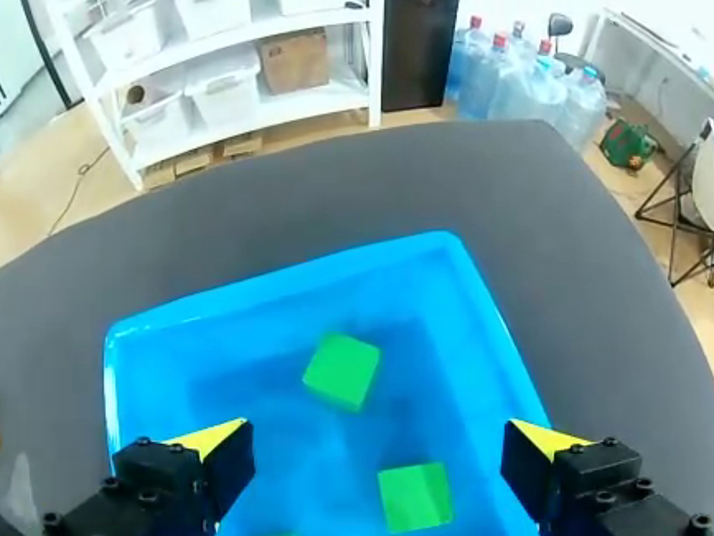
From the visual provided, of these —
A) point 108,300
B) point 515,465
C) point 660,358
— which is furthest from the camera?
point 108,300

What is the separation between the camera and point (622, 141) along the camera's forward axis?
1.210 metres

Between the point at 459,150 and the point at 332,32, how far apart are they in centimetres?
139.4

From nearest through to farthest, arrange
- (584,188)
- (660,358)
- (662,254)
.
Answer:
(660,358)
(584,188)
(662,254)

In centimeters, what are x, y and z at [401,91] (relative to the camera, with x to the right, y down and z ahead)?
(18.0, -80.0, 142.0)

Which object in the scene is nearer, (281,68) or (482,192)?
(482,192)

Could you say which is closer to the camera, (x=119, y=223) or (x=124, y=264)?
(x=124, y=264)

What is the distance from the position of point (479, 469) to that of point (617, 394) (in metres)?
0.110

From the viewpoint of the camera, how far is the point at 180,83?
1110 millimetres

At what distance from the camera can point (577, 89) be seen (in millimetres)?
1019

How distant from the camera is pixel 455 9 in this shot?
1.101 m

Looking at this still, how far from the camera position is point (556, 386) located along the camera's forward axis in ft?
0.582

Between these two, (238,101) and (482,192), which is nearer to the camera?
(482,192)

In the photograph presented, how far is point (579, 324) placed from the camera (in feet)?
0.651

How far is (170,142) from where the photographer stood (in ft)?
4.037

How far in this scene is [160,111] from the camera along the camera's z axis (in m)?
1.078

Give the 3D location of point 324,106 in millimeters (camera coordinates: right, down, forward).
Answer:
(-146, -667, 1327)

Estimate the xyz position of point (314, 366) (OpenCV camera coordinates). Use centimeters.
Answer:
(-2.1, 4.6, 15.8)

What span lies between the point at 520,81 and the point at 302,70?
2.821 feet

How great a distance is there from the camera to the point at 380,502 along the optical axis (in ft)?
0.489

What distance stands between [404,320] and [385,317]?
18 mm

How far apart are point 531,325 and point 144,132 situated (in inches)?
57.64
